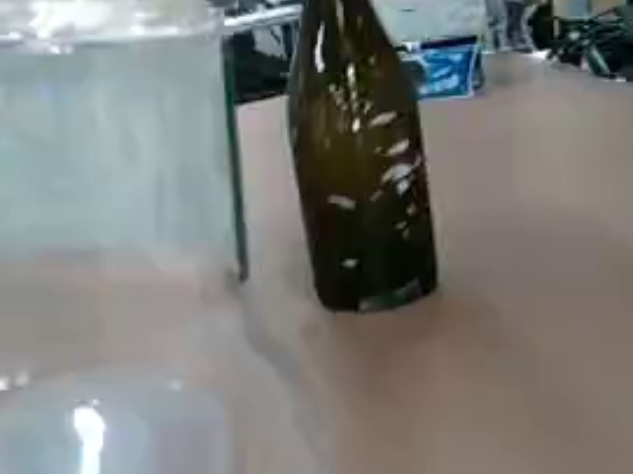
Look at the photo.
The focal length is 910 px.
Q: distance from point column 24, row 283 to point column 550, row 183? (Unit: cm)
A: 80.1 cm or so.
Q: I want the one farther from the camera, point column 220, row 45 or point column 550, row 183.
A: Probably point column 550, row 183.
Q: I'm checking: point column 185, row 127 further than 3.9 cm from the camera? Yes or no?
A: yes
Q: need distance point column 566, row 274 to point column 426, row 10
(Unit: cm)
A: My estimate is 89.5 cm.
